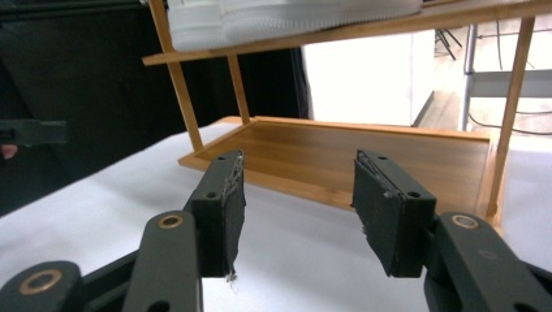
the point at 422,121 depth estimate ... 2.018 meters
the point at 258,29 depth estimate ... 0.246 meters
the point at 113,27 depth estimate ... 1.177 meters
the point at 93,73 depth estimate ... 1.141 meters
the point at 479,105 depth estimate ... 1.951 meters
the point at 500,92 depth estimate ... 1.512 meters
camera range to the point at 55,104 ... 1.056 meters
